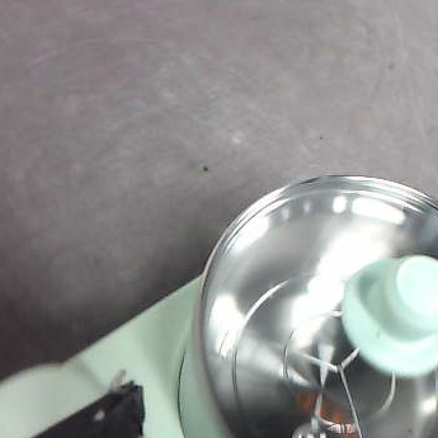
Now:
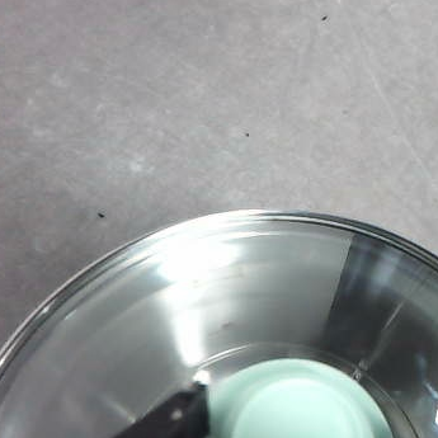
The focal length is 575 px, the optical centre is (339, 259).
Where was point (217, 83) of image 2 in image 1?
[304, 93]
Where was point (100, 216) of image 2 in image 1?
[205, 169]
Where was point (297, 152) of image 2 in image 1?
[355, 160]
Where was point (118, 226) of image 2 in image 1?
[217, 180]
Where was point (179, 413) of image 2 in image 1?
on the gripper
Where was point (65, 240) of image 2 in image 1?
[177, 179]
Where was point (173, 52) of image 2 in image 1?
[275, 62]
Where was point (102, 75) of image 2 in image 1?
[219, 64]
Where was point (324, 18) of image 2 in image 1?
[390, 66]
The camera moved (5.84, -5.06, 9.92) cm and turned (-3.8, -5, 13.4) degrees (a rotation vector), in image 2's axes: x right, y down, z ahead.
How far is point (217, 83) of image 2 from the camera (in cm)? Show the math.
Match in image 1: (304, 93)
Lens distortion: small
With the camera's turn undone = (304, 93) rotated by (3.8, 5, -13.4) degrees = (311, 59)
Shift in x = 311 − 217 = 94 px
Pixels from centre = 311 − 339 = -28 px
Depth = (focal length × move right − pixels from centre × move ahead) / shift = (575 × 5.84 − (-28) × 9.92) / 94 = (3358 − (-277.76)) / 94 = 3635.76 / 94 = 38.7 cm
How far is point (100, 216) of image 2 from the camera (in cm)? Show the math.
Match in image 1: (205, 169)
Lens distortion: small
With the camera's turn undone = (205, 169) rotated by (3.8, 5, -13.4) degrees = (234, 159)
Shift in x = 234 − 100 = 134 px
Pixels from centre = 234 − 339 = -105 px
Depth = (focal length × move right − pixels from centre × move ahead) / shift = (575 × 5.84 − (-105) × 9.92) / 134 = (3358 − (-1041.6)) / 134 = 4399.6 / 134 = 32.8 cm
